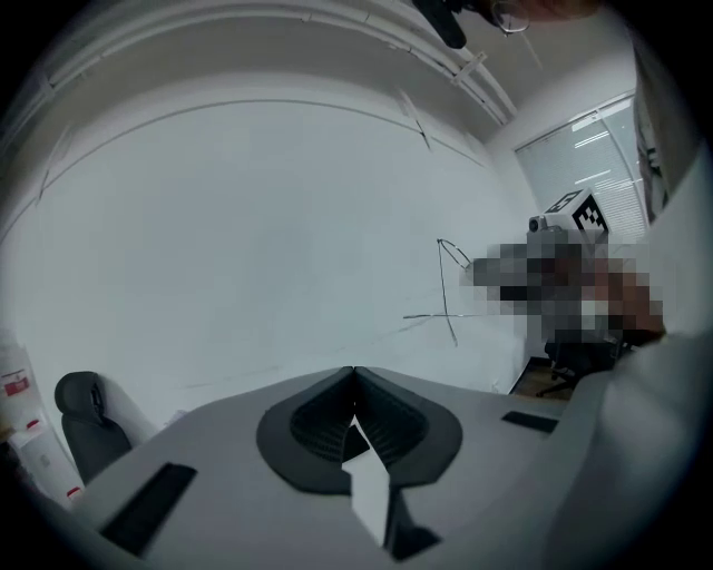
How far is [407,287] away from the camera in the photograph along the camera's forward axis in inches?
24.47

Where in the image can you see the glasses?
[445,278]

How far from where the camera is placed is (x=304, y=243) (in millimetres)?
491

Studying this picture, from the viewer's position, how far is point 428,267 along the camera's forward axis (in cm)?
67.7

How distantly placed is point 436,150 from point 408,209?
25.02 inches

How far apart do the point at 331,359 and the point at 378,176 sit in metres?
0.72

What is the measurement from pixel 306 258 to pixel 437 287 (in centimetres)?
54.4

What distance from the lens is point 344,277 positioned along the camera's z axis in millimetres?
531

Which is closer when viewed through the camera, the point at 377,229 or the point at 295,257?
the point at 295,257

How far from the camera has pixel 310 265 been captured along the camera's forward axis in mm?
492

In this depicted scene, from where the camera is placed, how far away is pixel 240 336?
395mm

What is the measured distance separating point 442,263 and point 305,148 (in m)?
0.74

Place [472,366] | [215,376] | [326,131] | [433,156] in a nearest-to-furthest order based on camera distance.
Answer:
[215,376]
[326,131]
[472,366]
[433,156]

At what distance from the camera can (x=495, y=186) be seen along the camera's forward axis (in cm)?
120.4

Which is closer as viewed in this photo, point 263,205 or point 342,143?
point 263,205

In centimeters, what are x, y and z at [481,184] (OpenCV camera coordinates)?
(102.5, -81.4, 105.9)

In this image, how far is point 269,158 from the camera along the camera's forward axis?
0.46 m

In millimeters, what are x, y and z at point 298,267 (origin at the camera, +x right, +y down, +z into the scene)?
(-170, -48, 477)
